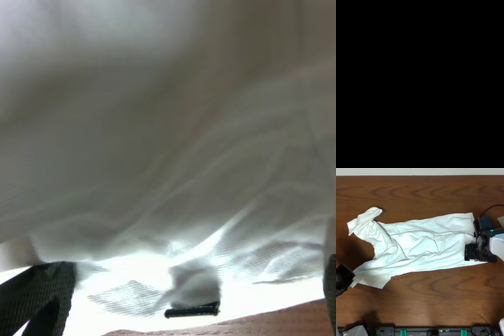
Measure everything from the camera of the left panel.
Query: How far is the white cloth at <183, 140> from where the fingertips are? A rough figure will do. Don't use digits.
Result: four centimetres
